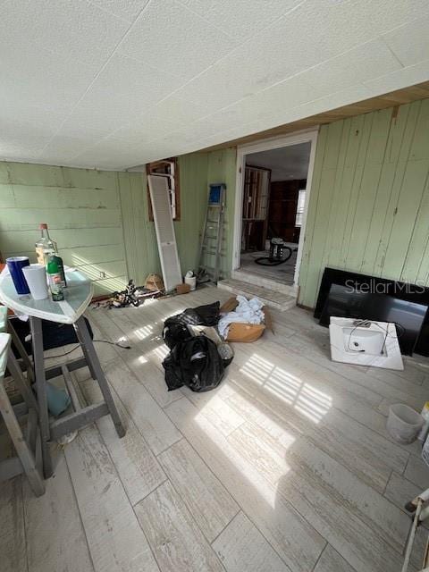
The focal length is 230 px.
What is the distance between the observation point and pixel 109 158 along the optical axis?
2766 mm

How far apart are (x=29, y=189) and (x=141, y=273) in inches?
72.7

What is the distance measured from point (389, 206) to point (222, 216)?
250 cm

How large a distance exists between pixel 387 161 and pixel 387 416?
2469 millimetres

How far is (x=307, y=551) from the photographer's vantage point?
101cm

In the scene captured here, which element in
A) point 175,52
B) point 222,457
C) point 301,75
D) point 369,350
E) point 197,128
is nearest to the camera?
point 175,52

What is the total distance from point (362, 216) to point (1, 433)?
3.77 meters

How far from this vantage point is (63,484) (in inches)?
48.9

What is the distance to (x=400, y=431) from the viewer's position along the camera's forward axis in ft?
4.89

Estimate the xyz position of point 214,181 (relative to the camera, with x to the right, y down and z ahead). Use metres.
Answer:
(-0.01, -1.94, 4.33)

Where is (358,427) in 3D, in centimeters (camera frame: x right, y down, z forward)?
(99, 97, 160)

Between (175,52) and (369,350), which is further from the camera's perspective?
(369,350)

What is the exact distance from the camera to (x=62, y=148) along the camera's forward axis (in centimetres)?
226

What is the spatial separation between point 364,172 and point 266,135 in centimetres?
138

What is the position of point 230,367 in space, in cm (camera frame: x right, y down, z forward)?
(15, 76, 217)

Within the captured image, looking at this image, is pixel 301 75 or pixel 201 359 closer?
pixel 301 75

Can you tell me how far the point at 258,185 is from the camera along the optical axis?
633 cm

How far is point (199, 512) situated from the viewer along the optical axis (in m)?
1.13

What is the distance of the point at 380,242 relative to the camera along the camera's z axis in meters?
2.64

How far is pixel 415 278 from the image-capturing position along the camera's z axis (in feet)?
8.10

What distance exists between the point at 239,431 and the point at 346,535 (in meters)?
0.67

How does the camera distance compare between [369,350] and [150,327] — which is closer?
[369,350]

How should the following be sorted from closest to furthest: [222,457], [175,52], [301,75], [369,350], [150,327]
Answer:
1. [175,52]
2. [301,75]
3. [222,457]
4. [369,350]
5. [150,327]
